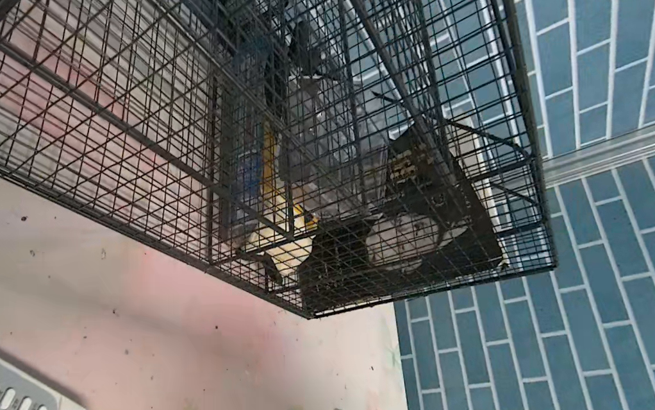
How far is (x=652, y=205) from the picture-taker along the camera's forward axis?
74.7cm

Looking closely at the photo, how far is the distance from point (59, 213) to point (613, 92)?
73.3cm

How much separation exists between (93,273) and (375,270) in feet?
0.907

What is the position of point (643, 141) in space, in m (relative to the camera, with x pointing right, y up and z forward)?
(0.483, 0.084, 0.769)

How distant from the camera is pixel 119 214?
0.288 m

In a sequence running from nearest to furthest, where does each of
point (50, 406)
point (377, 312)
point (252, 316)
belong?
1. point (50, 406)
2. point (252, 316)
3. point (377, 312)

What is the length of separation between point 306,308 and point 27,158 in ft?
1.040

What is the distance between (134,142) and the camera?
32.3 cm

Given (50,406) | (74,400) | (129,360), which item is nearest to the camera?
(50,406)

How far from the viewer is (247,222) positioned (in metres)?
0.360

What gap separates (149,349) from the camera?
0.915 feet

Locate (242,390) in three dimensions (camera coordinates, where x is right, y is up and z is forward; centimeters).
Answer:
(-7.5, -15.2, 35.5)

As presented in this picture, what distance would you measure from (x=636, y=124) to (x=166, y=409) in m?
0.799

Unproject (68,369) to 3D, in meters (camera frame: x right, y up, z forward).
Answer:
(-0.150, -0.089, 0.223)

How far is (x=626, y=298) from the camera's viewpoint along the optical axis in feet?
2.329

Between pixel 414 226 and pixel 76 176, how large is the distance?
31.0 cm

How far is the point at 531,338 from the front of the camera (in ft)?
2.437

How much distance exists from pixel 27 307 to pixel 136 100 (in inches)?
7.03

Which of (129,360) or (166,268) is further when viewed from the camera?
(166,268)

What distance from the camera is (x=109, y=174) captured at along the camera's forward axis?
288 millimetres

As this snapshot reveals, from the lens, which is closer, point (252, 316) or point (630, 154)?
point (252, 316)

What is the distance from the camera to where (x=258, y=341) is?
0.396 meters
